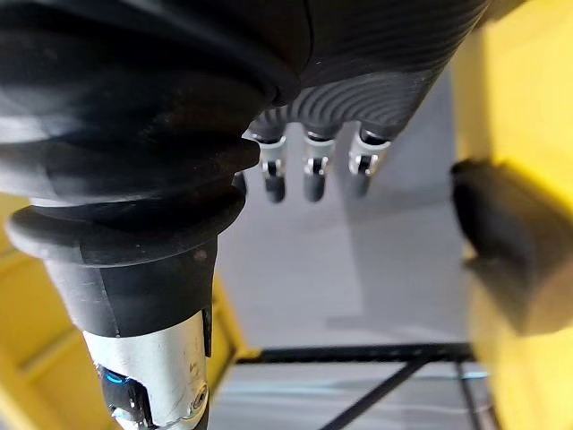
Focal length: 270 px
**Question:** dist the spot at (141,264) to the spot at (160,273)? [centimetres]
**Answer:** 0.5

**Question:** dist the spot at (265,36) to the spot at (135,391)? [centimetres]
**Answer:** 9.0

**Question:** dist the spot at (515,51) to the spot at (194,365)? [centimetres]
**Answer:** 21.9

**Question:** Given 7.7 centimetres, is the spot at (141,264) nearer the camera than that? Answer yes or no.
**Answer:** Yes.

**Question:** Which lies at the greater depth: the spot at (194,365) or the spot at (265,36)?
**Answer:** spot at (194,365)

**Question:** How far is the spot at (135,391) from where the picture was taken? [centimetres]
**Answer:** 7.4

